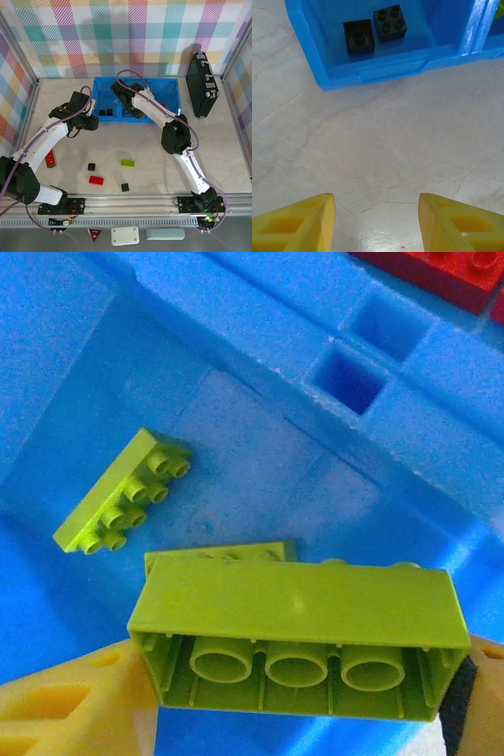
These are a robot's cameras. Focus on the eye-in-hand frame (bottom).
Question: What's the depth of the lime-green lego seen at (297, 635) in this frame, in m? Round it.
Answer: approx. 0.08 metres

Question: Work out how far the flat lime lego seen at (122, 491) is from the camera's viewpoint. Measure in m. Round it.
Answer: approx. 0.17 metres

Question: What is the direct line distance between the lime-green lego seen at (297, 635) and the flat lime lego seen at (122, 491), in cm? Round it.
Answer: approx. 13 centimetres

